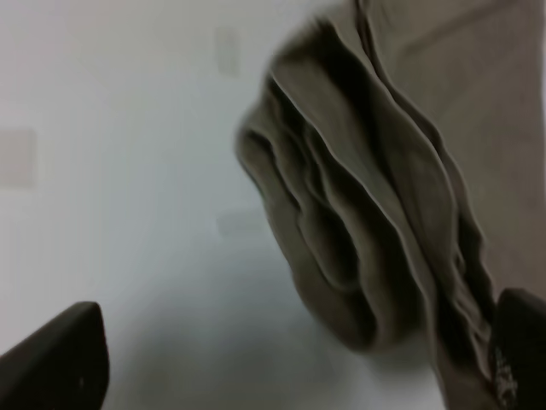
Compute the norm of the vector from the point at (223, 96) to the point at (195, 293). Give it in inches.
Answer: Approx. 4.4 inches.
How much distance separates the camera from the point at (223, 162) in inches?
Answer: Approx. 11.6 inches.
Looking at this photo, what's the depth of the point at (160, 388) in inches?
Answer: Approx. 10.0 inches.
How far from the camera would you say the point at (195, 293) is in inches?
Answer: Approx. 10.8 inches.
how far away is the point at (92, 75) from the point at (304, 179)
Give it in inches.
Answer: Approx. 4.8 inches.
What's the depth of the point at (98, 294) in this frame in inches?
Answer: Approx. 9.8 inches.
